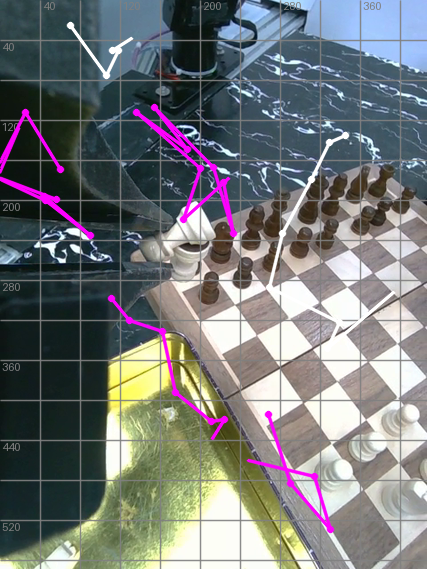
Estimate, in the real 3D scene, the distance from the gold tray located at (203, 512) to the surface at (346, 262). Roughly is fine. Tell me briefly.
Best guess: 0.22m.

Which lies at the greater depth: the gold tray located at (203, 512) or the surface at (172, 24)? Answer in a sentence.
I think the surface at (172, 24).

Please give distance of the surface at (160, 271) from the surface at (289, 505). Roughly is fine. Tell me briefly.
0.18m

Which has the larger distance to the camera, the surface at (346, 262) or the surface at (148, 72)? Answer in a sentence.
The surface at (148, 72) sits farther back.

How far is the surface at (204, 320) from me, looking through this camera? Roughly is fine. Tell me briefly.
0.29m, roughly.

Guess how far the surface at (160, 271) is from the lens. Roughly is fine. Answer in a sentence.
The camera is 0.13m from the surface at (160, 271).

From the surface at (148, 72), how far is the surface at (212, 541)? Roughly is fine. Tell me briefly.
About 0.55m apart.

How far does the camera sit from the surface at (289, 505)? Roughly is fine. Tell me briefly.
About 0.23m from the camera.

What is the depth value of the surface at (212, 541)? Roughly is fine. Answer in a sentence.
It's roughly 0.23m from the lens.

